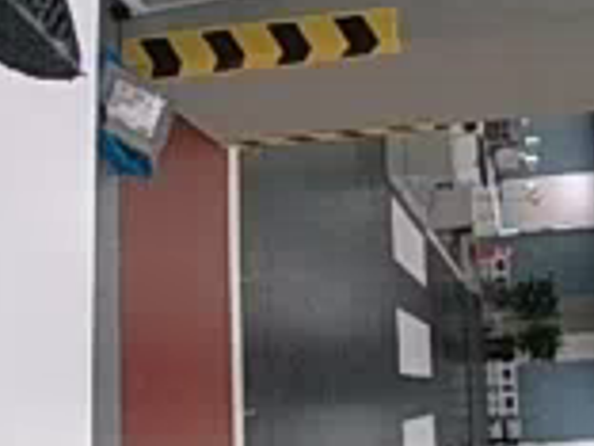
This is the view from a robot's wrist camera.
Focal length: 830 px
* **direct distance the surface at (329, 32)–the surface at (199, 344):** 1.18 m
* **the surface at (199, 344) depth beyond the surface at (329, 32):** 0.59 m
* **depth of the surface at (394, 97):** 2.66 m
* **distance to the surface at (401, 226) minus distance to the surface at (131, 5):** 4.87 m
